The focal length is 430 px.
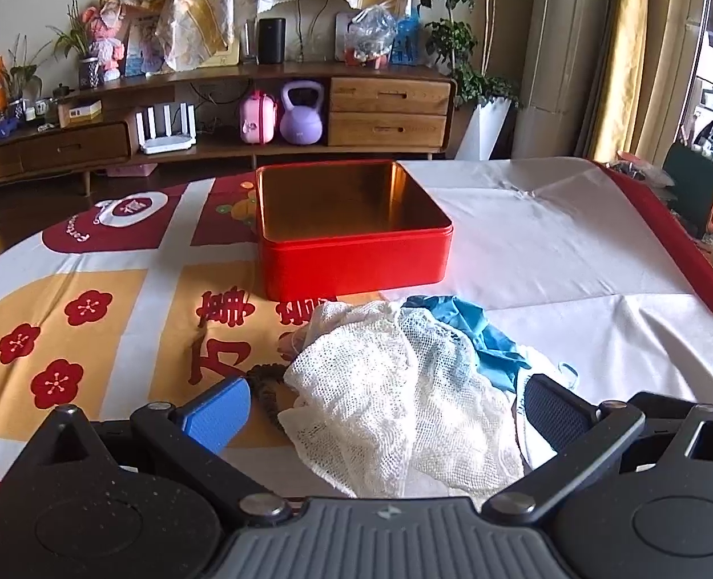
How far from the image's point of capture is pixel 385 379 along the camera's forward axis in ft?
0.715

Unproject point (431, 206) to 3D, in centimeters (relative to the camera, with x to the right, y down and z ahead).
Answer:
(7.7, -8.6, 43.0)

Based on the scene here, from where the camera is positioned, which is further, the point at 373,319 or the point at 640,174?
the point at 640,174

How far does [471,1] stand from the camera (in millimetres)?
1448

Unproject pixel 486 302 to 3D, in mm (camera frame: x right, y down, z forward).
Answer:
(124, 13, 397)

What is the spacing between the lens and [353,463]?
19.3 centimetres

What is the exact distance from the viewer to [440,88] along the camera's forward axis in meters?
1.558

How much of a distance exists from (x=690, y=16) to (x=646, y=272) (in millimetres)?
1580

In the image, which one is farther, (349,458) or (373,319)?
(373,319)

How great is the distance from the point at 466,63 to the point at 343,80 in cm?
57.4

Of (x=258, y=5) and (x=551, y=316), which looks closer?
(x=551, y=316)

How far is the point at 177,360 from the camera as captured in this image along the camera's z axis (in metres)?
0.317

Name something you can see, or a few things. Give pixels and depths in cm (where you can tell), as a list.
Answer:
- blue glove [472, 324]
- dark hair tie [267, 387]
- white mesh cloth [404, 399]
- wooden sideboard [278, 125]: 164.5 cm

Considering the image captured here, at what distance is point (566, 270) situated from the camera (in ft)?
1.475

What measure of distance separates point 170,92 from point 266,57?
438 millimetres

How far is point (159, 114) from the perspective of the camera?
5.192 feet

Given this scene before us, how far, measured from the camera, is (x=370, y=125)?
1624 millimetres

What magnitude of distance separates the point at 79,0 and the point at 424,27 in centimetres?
161.8
